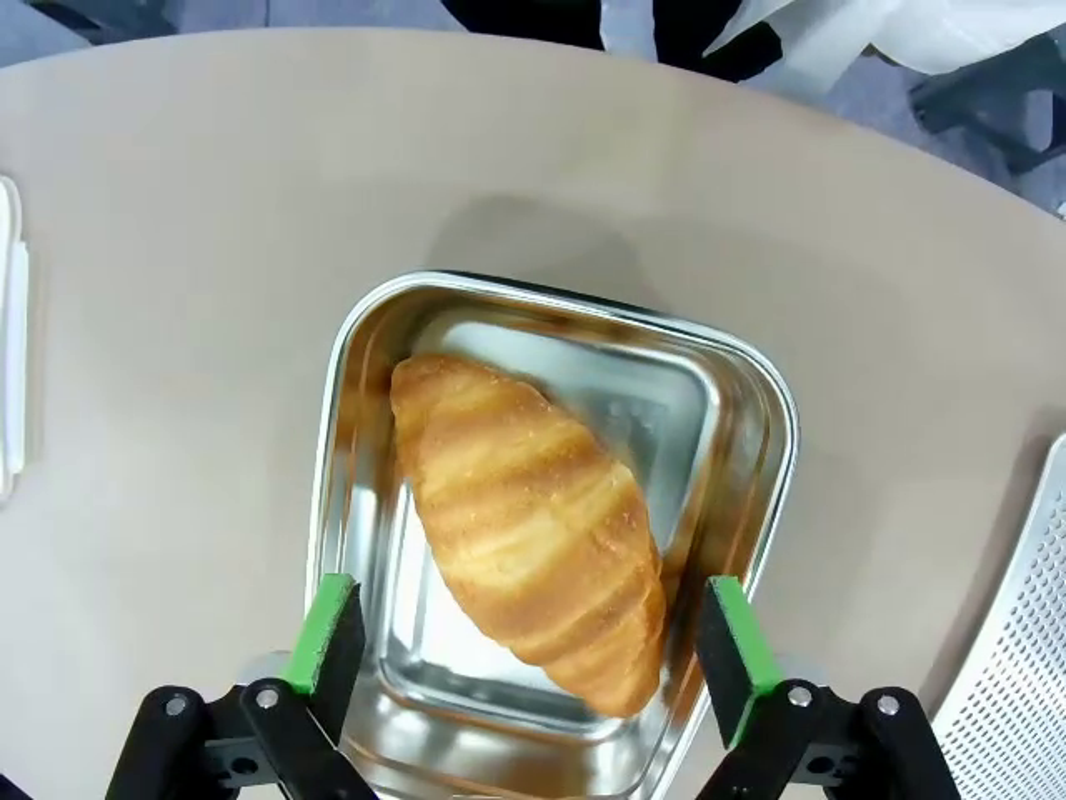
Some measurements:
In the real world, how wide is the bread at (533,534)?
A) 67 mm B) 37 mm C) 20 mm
A)
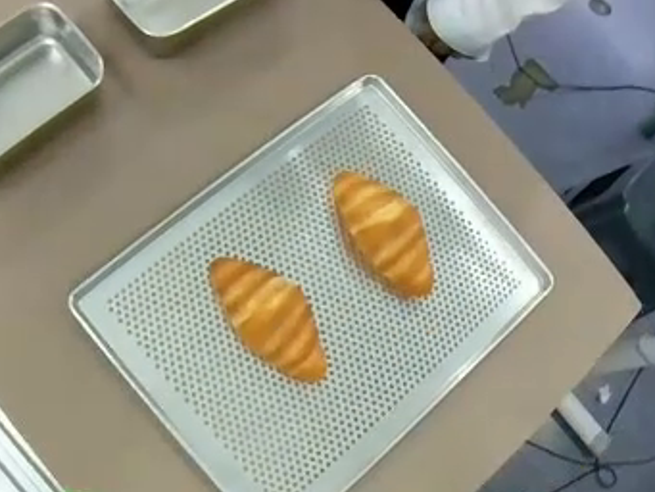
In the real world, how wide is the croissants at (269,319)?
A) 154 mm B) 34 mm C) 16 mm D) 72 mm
D)
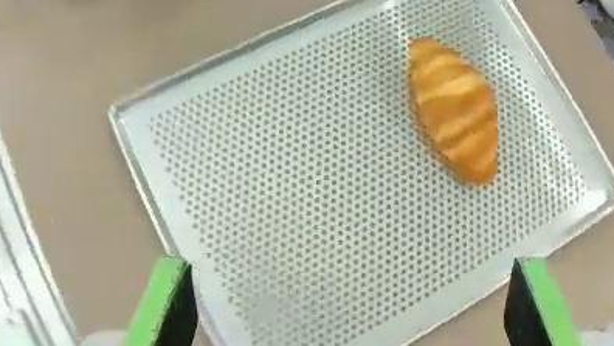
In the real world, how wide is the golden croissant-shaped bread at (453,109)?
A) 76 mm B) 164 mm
A)
